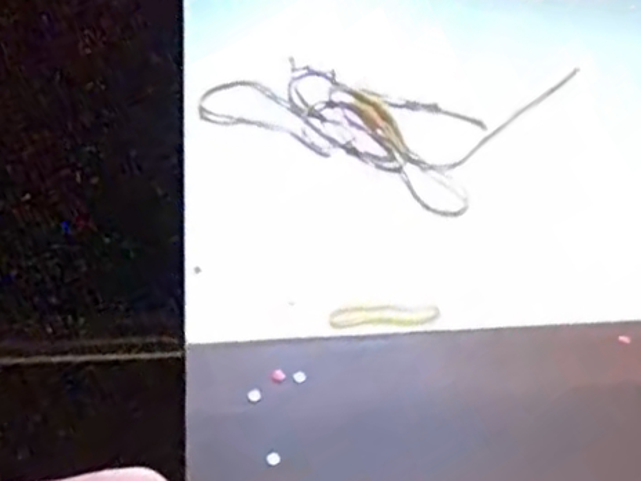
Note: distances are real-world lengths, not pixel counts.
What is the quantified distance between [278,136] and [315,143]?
0.86 inches

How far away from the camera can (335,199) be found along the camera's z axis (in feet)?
1.596

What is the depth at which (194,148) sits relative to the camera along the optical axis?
0.517 m

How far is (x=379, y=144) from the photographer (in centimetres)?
52.1

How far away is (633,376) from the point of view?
0.416 m

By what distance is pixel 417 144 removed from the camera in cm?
52.4

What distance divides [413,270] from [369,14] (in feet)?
0.752

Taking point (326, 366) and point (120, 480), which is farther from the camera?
point (326, 366)

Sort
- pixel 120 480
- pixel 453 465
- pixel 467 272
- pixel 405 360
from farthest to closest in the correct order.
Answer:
pixel 467 272 > pixel 405 360 > pixel 453 465 > pixel 120 480

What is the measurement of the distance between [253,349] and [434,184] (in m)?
0.153

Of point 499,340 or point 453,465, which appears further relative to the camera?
point 499,340

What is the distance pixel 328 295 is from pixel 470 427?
0.319 feet

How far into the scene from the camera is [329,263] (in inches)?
17.97

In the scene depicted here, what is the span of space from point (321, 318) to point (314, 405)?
48 mm

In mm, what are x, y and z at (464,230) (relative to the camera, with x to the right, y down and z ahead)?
(78, -6, 486)

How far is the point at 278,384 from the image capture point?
0.408 meters

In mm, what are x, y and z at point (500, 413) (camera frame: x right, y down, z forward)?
(80, 77, 399)

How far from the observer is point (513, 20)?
0.637 meters

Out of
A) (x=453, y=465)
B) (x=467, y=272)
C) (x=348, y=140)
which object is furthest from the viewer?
(x=348, y=140)

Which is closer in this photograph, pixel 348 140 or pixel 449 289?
pixel 449 289

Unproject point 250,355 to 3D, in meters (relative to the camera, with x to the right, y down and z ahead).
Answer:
(-0.032, 0.053, 0.415)

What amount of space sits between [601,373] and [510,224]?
0.119 meters

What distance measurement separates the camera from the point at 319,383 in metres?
0.410
